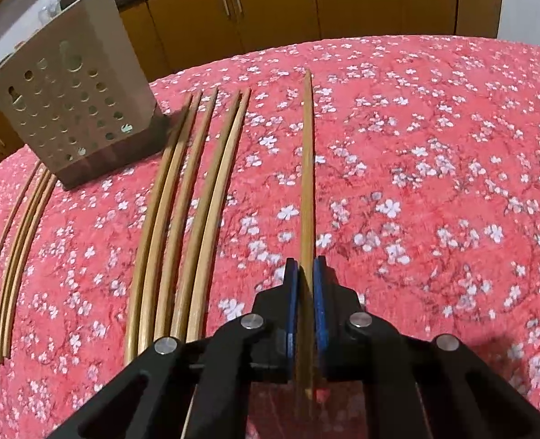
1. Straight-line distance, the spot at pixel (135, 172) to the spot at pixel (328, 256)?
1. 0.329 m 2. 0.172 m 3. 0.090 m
2.
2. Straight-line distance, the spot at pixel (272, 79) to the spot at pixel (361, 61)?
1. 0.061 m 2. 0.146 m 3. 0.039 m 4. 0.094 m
4.
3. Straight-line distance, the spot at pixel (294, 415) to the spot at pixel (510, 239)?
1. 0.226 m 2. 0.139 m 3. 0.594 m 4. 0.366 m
2.
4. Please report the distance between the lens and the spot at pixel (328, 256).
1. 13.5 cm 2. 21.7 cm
1.
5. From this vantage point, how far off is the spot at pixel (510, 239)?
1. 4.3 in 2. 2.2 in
1.
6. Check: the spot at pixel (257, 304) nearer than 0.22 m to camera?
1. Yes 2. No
1.
